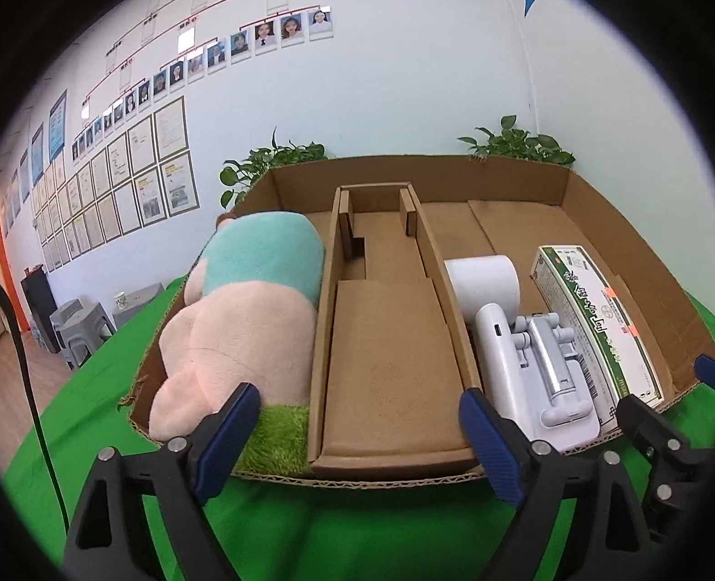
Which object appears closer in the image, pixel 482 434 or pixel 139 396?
pixel 482 434

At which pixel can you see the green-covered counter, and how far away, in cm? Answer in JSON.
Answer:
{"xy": [311, 532], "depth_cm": 11.3}

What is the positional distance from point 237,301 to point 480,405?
12.1 centimetres

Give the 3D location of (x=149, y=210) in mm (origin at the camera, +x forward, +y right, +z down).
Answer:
(1253, -1214, -495)

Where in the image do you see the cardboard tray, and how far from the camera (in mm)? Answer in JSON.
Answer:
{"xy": [493, 178], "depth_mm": 341}

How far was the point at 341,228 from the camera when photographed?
253 mm

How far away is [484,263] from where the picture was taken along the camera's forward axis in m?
0.190

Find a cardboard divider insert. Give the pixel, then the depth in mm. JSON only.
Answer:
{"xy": [389, 341], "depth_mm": 155}

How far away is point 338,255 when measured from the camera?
224 millimetres

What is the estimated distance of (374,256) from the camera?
0.792 feet

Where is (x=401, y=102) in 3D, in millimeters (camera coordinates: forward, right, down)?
(961, 179, -788)

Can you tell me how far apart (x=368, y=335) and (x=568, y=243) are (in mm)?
309

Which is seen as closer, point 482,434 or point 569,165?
point 482,434

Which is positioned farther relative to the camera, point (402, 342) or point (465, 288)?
point (465, 288)

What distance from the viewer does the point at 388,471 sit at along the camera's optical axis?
0.097 m

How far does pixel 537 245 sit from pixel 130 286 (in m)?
2.162

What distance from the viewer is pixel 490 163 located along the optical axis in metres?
0.326

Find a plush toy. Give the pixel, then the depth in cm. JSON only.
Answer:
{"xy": [248, 314], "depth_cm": 12.9}

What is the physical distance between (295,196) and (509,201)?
31.4cm

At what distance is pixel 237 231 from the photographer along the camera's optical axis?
0.582 ft

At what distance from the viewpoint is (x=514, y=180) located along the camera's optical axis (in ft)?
1.110
